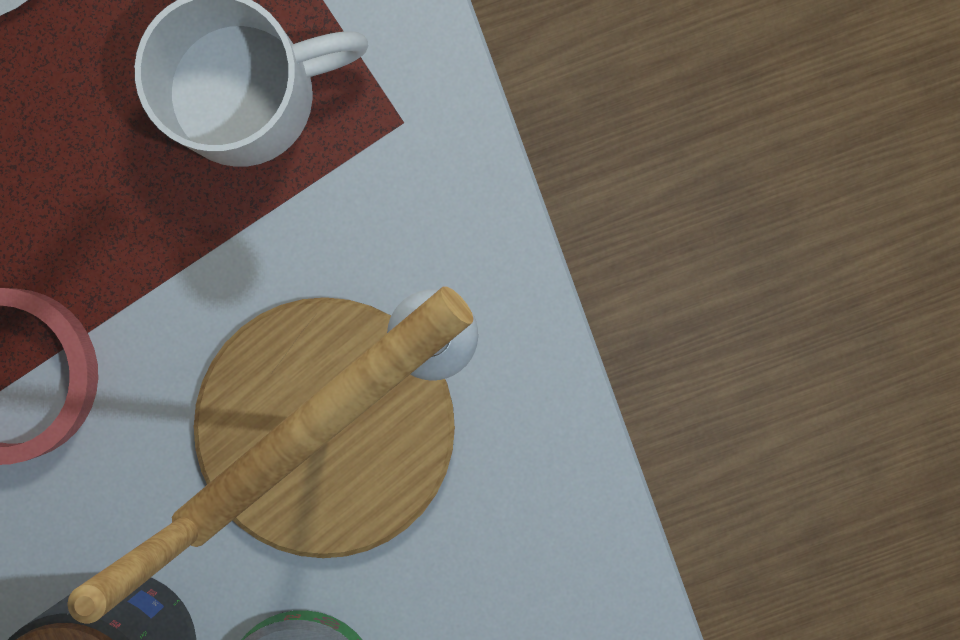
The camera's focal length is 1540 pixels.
1. Quick one: depth of the mug located at x=233, y=78 (m)? No need to be exact.
0.84
2. Looking at this photo, what's the depth of the spot at x=611, y=304 (m)? No need to be exact.
1.47
3. depth from camera for the spot at x=578, y=132
Use m. No need to be exact.
1.46
4. Determine the distance from the spot at x=132, y=177 to the mug located at x=233, y=78. Use m. No need to be exact.
0.08
5. Estimate the camera's range to the spot at x=132, y=177. Use m. No need to be exact.
0.84
6. How much distance separates the camera from the spot at x=97, y=309 (m)? No need to be exact.
0.84
